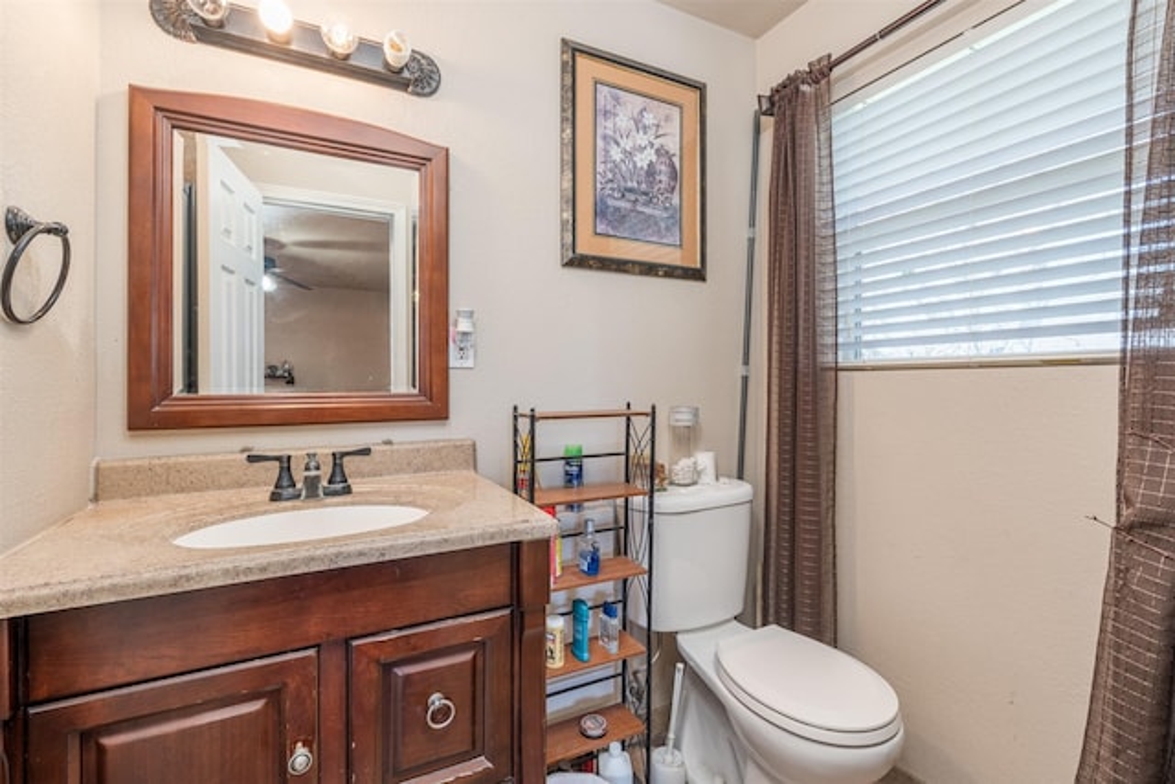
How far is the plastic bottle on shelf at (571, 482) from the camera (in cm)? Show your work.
Opposite edges: (573, 444), (573, 511)
Real span ≈ 18.8 cm
Span in the image = 511 − 444 = 67 px
Focal length ≈ 530 px
Distance from the camera = focal length × real span ÷ span in the image = 530 × 18.8 ÷ 67 = 148.7 cm
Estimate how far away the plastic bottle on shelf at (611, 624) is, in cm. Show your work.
Opposite edges: (609, 601), (609, 653)
Real span ≈ 14.1 cm
Span in the image = 653 − 601 = 52 px
Distance from the camera = focal length × real span ÷ span in the image = 530 × 14.1 ÷ 52 = 143.7 cm
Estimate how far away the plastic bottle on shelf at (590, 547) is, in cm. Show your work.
Opposite edges: (589, 518), (589, 576)
Real span ≈ 15.7 cm
Span in the image = 576 − 518 = 58 px
Distance from the camera = focal length × real span ÷ span in the image = 530 × 15.7 ÷ 58 = 143.5 cm
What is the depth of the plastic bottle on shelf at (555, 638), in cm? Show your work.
Opposite edges: (555, 614), (555, 669)
Real span ≈ 13.9 cm
Span in the image = 669 − 614 = 55 px
Distance from the camera = focal length × real span ÷ span in the image = 530 × 13.9 ÷ 55 = 133.9 cm
